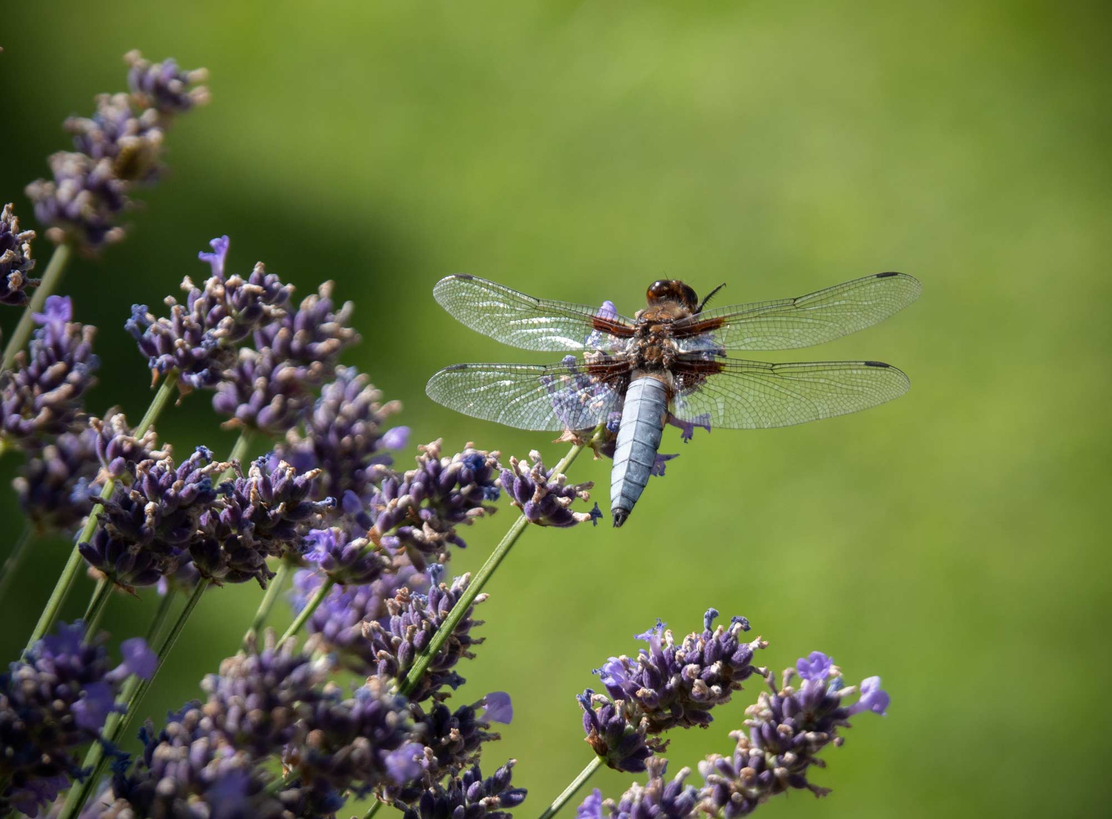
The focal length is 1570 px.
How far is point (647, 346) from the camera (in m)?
0.34
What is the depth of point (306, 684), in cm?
20.4
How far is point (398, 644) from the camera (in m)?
0.24
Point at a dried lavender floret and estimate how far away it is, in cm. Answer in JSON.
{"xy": [113, 154], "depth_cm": 22.0}
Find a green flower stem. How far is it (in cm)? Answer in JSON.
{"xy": [92, 522], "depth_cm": 23.0}
